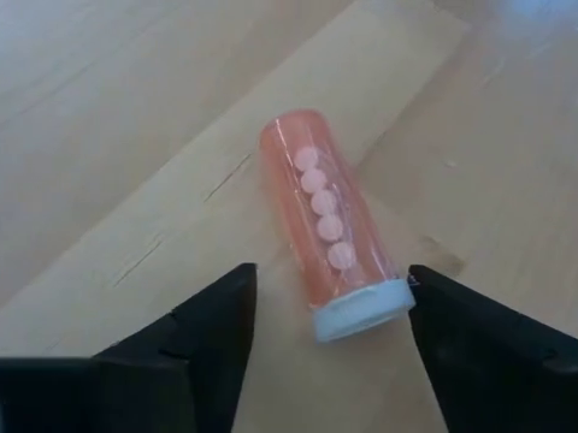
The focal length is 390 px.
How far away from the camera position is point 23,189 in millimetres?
117

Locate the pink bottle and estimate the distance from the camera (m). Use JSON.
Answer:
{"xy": [331, 260], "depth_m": 0.105}

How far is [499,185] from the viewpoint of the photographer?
13.6cm

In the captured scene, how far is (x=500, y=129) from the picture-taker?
0.147m

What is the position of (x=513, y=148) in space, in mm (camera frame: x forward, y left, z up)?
(144, -84, 25)

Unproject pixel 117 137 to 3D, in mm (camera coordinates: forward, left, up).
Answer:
(127, 56, 26)

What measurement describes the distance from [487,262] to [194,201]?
95mm

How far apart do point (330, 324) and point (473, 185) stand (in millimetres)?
77

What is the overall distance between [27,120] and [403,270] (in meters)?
0.129

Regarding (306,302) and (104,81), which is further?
(104,81)

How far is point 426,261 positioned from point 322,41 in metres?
0.095

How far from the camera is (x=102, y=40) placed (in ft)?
0.468

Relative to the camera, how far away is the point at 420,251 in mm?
123

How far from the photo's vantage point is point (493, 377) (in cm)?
6.5

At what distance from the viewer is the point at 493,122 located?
5.82 inches

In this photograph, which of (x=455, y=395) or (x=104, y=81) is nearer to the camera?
(x=455, y=395)

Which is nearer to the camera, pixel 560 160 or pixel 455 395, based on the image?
pixel 455 395

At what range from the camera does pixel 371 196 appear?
0.422ft
